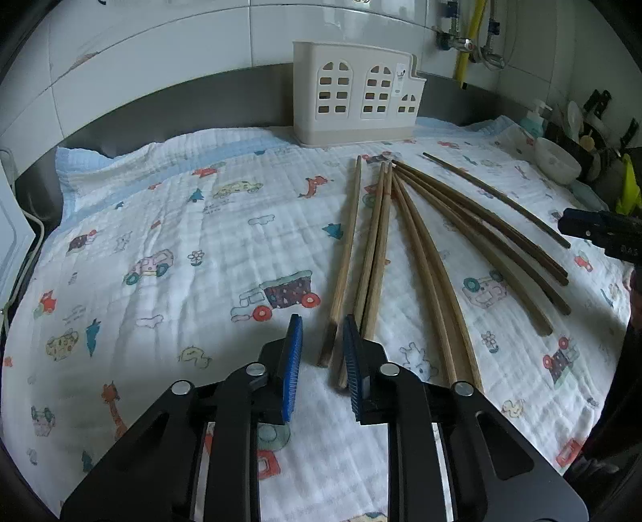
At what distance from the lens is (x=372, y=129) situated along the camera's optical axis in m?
0.306

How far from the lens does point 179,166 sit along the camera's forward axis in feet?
0.884

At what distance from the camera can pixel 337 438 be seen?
9.5 cm

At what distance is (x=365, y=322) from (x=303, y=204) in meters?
0.121

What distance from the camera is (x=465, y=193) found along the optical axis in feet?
0.777

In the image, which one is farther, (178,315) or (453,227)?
(453,227)

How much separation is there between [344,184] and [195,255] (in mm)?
152

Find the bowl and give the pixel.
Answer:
(556, 159)

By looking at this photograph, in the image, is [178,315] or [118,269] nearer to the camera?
[178,315]

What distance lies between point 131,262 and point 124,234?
0.050 metres

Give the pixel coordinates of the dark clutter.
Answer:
(602, 133)

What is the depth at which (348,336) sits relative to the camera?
10.3 cm

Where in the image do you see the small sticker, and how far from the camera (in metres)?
[398,82], 0.258 metres

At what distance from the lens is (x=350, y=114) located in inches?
10.98

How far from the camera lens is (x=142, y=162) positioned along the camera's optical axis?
0.825 feet

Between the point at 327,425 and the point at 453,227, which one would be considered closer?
the point at 327,425

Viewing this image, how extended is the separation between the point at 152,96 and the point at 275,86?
0.182 metres

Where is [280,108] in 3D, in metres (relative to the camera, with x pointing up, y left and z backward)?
(0.229, 0.065, -0.322)

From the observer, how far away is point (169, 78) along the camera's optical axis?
227 mm

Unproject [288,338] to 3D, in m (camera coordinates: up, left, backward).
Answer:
(-0.032, 0.014, -0.096)
